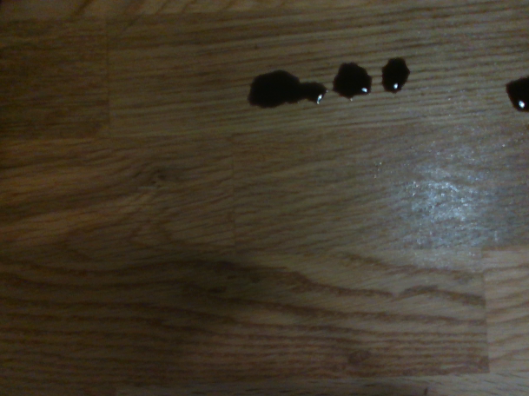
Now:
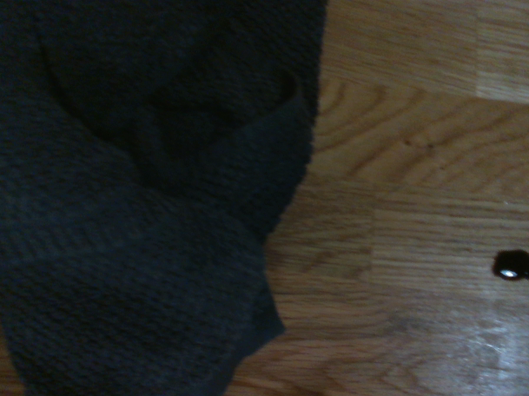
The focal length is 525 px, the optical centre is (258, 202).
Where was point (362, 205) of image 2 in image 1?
[93, 49]
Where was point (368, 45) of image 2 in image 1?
out of view
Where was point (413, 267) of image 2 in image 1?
[158, 112]
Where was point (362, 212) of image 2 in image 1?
[94, 57]
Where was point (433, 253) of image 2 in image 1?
[179, 91]
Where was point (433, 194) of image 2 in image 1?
[176, 23]
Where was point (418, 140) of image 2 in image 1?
out of view
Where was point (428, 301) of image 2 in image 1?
[179, 148]
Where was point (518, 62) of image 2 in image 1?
out of view
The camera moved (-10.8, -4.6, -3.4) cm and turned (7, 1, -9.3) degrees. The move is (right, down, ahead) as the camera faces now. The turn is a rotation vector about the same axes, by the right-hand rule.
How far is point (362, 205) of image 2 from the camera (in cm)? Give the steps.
In image 1: (93, 49)
Lens distortion: small
Without the rotation = (93, 49) rotated by (-7, -1, 9.3) degrees = (109, 91)
Disparity in x = 109 − 362 = -253 px
Pixels from centre = 109 − 258 = -149 px
Depth = (focal length × move right − pixels from centre × move ahead) ÷ disparity = (525 × (-10.8) − (-149) × (-3.4)) ÷ (-253) = (-5670 − 506.6) ÷ (-253) = -6176.6 ÷ (-253) = 24.4 cm
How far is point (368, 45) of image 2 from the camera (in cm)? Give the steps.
In image 1: out of view, so can't triangulate
Estimated depth ≈ 26.4 cm
